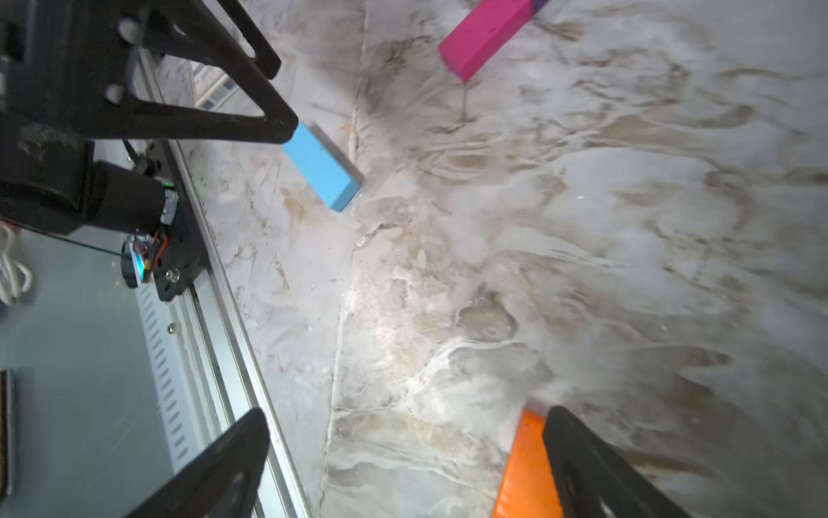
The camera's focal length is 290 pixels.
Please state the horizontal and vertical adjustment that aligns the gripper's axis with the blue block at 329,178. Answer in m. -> The gripper should go 0.065 meters left and 0.036 meters up.
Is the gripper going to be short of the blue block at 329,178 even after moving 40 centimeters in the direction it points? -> no
